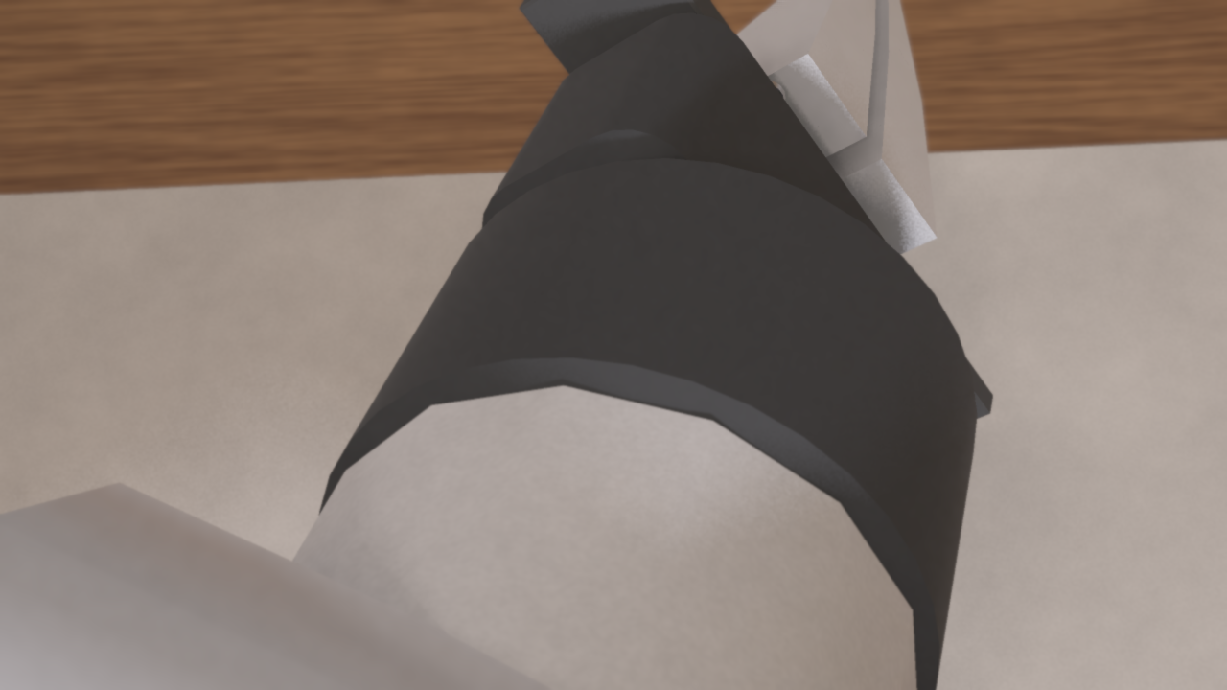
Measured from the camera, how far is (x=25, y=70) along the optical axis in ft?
5.31

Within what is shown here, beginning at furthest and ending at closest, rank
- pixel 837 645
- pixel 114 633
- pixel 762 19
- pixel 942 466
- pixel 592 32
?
pixel 762 19, pixel 592 32, pixel 942 466, pixel 837 645, pixel 114 633

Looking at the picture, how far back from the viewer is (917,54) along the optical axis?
1.64 metres

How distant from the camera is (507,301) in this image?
7.83 inches

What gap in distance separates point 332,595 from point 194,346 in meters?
0.32

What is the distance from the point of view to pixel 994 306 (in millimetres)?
466

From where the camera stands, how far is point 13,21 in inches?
65.00

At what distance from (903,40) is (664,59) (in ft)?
0.31

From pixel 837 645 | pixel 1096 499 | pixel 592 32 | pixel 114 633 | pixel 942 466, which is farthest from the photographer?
pixel 1096 499

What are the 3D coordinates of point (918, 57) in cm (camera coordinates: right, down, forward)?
(28.3, -26.6, 163.7)

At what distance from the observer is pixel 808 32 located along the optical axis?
278 mm

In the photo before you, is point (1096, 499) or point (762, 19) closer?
point (762, 19)

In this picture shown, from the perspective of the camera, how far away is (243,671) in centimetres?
13.5

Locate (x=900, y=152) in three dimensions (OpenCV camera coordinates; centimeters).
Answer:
(4.6, -3.0, 28.1)

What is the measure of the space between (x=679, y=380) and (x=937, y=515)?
0.123 ft

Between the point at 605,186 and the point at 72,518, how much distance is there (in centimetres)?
8.6

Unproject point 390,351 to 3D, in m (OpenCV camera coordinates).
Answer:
(-0.058, 0.002, 0.457)

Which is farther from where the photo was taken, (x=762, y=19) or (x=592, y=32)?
(x=762, y=19)

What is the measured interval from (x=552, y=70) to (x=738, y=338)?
145.8 centimetres

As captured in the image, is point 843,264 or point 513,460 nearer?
point 513,460

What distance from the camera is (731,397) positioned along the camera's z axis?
0.598 feet

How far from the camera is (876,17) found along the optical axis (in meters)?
0.32

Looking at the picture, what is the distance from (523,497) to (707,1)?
0.374 ft
